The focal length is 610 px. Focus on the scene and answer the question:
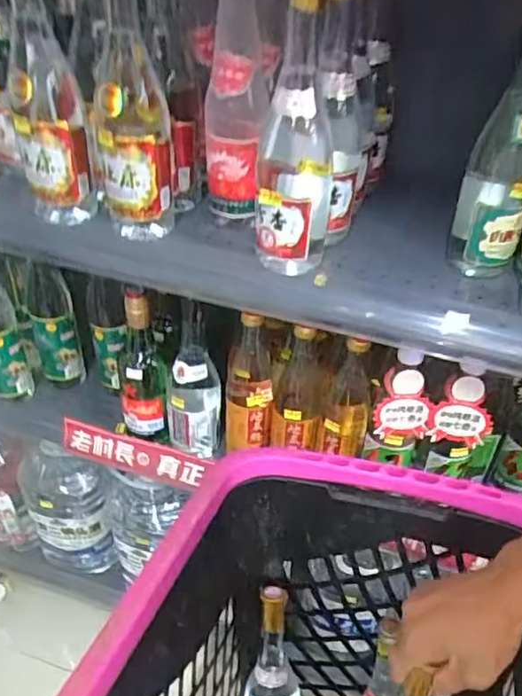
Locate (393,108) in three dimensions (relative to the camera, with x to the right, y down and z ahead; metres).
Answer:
(0.161, -0.284, 0.770)

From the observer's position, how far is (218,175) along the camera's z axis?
0.681m

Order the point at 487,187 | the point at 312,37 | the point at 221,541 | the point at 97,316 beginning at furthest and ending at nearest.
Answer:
the point at 97,316 → the point at 221,541 → the point at 487,187 → the point at 312,37

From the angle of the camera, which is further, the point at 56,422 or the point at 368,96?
the point at 56,422

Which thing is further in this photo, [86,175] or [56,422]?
[56,422]

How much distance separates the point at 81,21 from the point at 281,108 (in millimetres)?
273

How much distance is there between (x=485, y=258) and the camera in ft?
2.084

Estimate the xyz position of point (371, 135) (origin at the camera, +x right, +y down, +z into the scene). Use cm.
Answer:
(13.4, -25.1, 76.3)

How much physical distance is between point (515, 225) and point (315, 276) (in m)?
0.204

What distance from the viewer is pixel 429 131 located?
83.5 cm

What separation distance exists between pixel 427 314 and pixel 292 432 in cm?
25.7

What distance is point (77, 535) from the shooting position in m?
1.031

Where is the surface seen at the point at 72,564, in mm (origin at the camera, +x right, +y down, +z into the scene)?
(-346, 398, 1092)

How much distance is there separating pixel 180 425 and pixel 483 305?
1.439 feet

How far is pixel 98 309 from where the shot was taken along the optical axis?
908mm

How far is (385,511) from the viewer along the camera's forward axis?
657mm

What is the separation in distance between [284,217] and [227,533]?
371mm

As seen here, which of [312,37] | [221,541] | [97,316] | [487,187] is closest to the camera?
[312,37]

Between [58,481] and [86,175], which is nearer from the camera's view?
[86,175]

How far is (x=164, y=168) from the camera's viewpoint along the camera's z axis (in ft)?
2.122

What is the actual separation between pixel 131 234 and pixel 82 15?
223 mm

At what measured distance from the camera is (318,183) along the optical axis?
641mm

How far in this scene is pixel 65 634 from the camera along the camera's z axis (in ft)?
4.064
